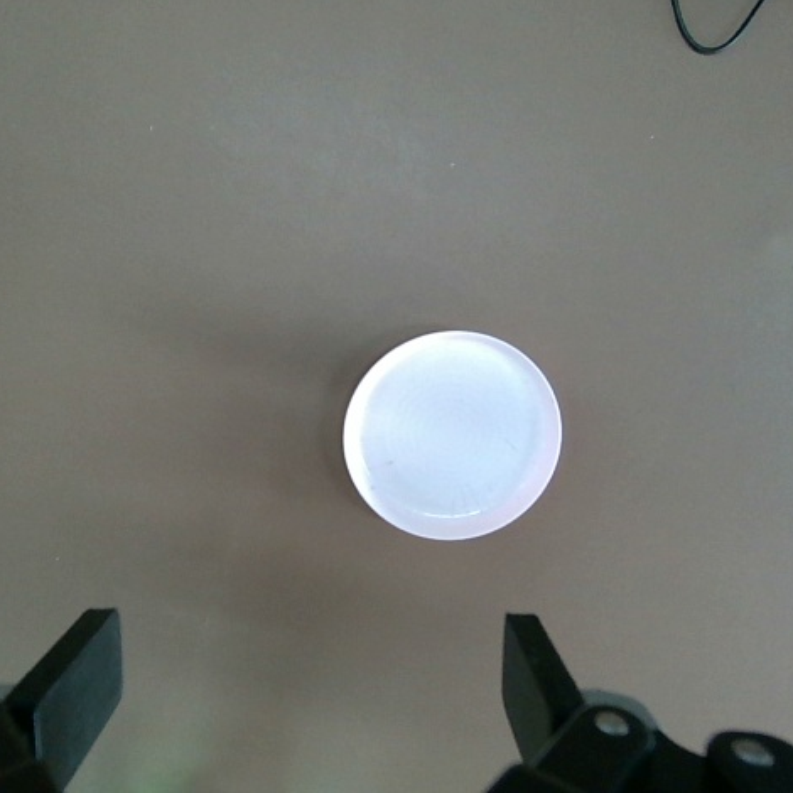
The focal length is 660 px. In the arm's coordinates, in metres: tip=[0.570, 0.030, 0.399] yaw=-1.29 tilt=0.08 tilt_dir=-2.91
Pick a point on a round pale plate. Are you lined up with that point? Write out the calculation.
Round pale plate: pixel (453, 417)
Where the gripper would land: (346, 367)
Offset right in the picture: about 0.091 m
Offset up in the picture: about -0.044 m
Picture right, in the arm's axes = (cos(yaw), sin(yaw)) = (cos(-1.29), sin(-1.29)) = (0.277, -0.961)
Picture up, in the arm's axes = (-sin(yaw), cos(yaw)) = (0.961, 0.277)
Move = offset right * picture right + offset up * picture up = 0.091 * (0.277, -0.961) + (-0.044) * (0.961, 0.277) = (-0.017, -0.100) m
New position = tip + move = (0.570, 0.030) + (-0.017, -0.100) = (0.553, -0.070) m
Distance to move = sqrt((-0.017)^2 + (-0.100)^2) = 0.101 m
Lined up (within 0.02 m)? 0.101 >= 0.02, so no
